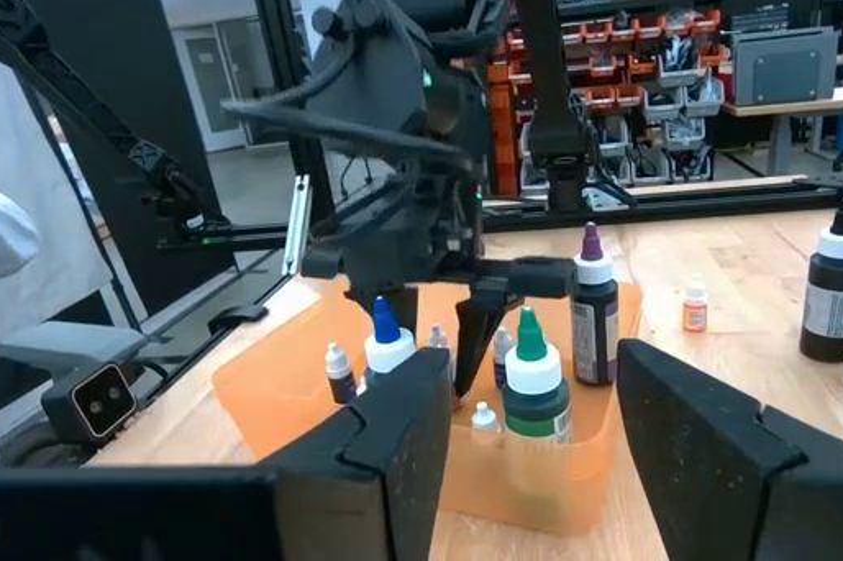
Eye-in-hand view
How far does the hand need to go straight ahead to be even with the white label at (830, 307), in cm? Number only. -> 24.7
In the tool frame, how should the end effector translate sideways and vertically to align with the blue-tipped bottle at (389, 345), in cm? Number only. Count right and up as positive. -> (-6.3, -9.0)
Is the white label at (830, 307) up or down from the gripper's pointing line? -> down
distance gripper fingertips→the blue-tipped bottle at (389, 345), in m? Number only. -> 0.201
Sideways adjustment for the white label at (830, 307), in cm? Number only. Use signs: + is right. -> 23.7
